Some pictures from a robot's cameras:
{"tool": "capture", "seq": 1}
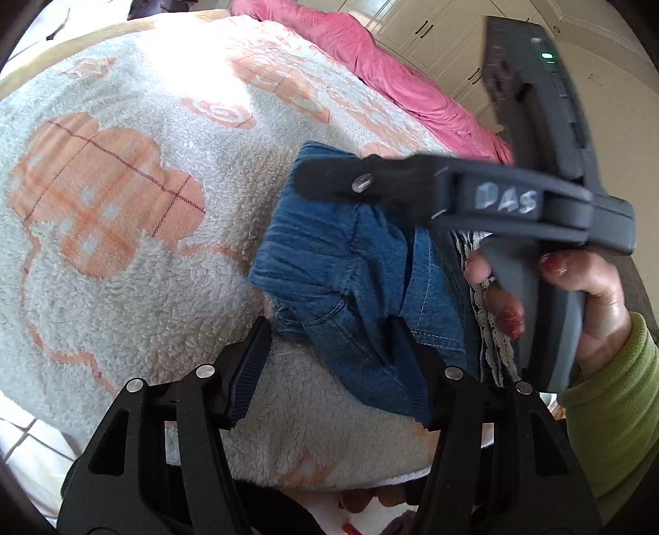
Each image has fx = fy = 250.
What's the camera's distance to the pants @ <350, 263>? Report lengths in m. About 0.107 m from the camera.
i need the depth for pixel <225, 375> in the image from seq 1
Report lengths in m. Pixel <225, 375> in the image from seq 1 sits about 0.072 m away.
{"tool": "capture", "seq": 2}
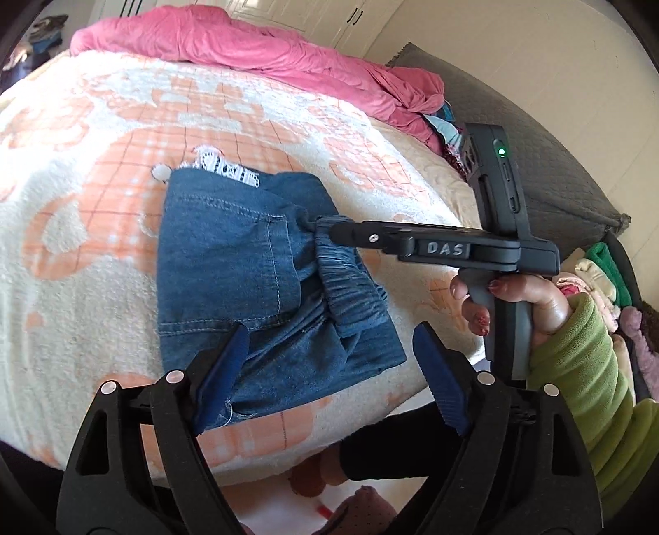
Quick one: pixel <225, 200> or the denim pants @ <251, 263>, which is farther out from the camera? Pixel <225, 200> is more distant.
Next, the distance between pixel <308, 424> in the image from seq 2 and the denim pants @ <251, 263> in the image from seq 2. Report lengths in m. Somewhere around 0.125 m.
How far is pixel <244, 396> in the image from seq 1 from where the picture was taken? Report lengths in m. Its depth is about 0.073 m.
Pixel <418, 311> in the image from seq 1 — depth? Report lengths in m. 0.120 m, roughly.
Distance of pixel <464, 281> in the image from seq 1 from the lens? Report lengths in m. Roughly 0.212 m from the viewpoint.
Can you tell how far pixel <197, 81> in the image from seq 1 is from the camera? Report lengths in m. 0.177 m or so.
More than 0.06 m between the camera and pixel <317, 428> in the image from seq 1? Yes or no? yes
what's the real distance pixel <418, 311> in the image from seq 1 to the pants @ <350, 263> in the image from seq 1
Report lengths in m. It's about 0.045 m.
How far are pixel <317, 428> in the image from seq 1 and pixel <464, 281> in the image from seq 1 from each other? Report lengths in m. ~0.182 m
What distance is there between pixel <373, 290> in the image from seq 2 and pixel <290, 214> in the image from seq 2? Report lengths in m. 0.085 m
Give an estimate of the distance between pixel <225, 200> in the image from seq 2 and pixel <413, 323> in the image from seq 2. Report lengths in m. Looks like 0.215 m.
